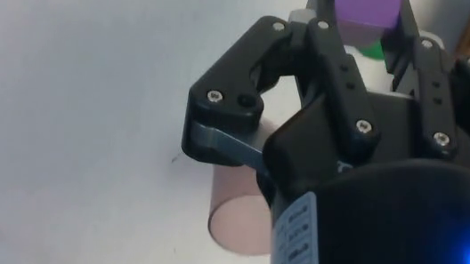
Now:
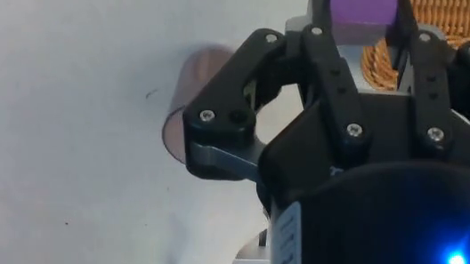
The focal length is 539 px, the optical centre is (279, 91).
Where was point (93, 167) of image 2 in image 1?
[97, 222]
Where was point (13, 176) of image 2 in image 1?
[6, 225]
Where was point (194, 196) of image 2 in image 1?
[198, 257]
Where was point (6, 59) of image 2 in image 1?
[26, 109]
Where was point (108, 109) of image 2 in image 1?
[126, 167]
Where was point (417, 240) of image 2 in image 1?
on the gripper
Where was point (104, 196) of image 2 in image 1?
[102, 252]
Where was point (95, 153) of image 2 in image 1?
[102, 209]
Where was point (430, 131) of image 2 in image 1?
moved
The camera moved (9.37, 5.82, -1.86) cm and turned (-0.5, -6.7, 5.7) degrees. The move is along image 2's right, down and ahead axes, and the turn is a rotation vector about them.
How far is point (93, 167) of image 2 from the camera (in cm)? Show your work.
In image 1: (97, 222)
Lens distortion: small
With the camera's turn undone = (97, 222) rotated by (0.5, 6.7, -5.7) degrees = (178, 227)
Parallax in x = 178 − 93 = 85 px
Pixels from centre = 178 − 279 = -101 px
Depth = (focal length × move right − pixels from centre × move ahead) / parallax = (539 × 9.37 − (-101) × (-1.86)) / 85 = (5050.43 − 187.86) / 85 = 4862.57 / 85 = 57.2 cm
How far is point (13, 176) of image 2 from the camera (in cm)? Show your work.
In image 1: (6, 225)
Lens distortion: small
With the camera's turn undone = (6, 225) rotated by (0.5, 6.7, -5.7) degrees = (95, 236)
Parallax in x = 95 − 13 = 82 px
Pixels from centre = 95 − 279 = -184 px
Depth = (focal length × move right − pixels from centre × move ahead) / parallax = (539 × 9.37 − (-184) × (-1.86)) / 82 = (5050.43 − 342.24) / 82 = 4708.19 / 82 = 57.4 cm
